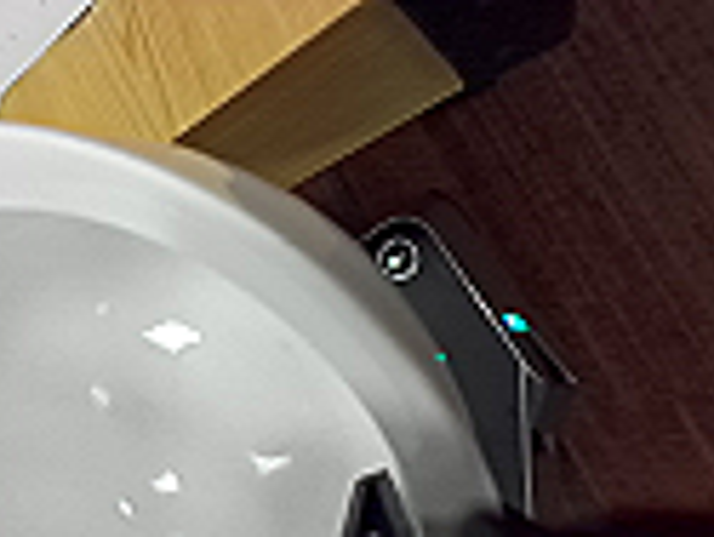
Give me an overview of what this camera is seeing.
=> A large, glossy white bowl fills the lower left of the view, with bright reflections inside it. Behind its rim is a dark device-like part with a round silver-ringed detail and small teal lights, and a yellowish wood-look block or board sits near the top. The background is dark reddish-brown, and the picture is rather blurry.
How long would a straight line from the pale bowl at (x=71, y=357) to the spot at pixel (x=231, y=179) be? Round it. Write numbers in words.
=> Nine centimetres
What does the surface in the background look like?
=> Dark reddish-brown, like wood
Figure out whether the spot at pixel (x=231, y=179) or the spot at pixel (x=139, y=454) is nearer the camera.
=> The spot at pixel (x=231, y=179)
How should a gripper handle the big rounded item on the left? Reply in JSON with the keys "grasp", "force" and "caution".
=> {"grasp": "pinch the rim from above, with one finger inside and one outside", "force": "gentle but firm", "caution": "the surface looks glossy and may be slippery, so lift slowly and keep it level"}
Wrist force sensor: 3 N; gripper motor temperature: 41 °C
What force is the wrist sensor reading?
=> 3 N
